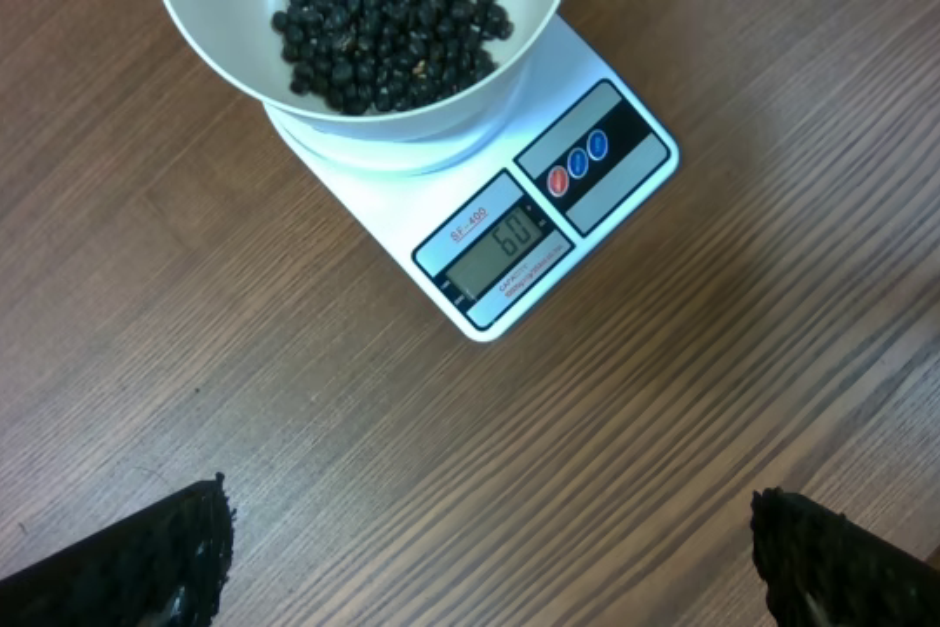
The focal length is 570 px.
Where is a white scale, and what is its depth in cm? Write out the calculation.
Pixel: (488, 202)
Endpoints: (371, 234), (580, 40)
Size in pixels = √((580 - 371)² + (234 - 40)²) = 285 px
Real size ≈ 15.1 cm
Depth = focal length × real size / size in pixels = 570 × 15.1 / 285 = 30.2 cm
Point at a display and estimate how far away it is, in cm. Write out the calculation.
Pixel: (510, 237)
Endpoints: (458, 288), (530, 220)
Size in pixels = √((530 - 458)² + (288 - 220)²) = 99 px
Real size ≈ 5.2 cm
Depth = focal length × real size / size in pixels = 570 × 5.2 / 99 = 29.9 cm
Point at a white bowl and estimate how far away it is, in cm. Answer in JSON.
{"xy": [228, 32], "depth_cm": 24.2}
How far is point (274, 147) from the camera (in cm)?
31.6
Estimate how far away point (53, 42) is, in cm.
31.8
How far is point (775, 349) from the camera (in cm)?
31.3
